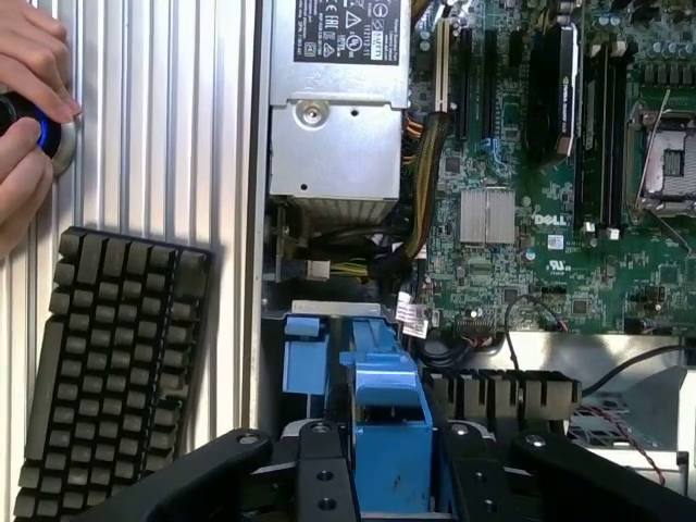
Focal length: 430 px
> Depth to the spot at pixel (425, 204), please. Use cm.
about 27.6 centimeters
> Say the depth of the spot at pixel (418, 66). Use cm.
about 34.9 centimeters
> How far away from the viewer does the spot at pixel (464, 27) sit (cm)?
about 34.7 centimeters
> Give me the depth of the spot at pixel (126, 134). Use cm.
about 37.7 centimeters
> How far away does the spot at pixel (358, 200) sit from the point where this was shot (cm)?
about 21.2 centimeters
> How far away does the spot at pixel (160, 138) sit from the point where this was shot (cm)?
about 37.8 centimeters
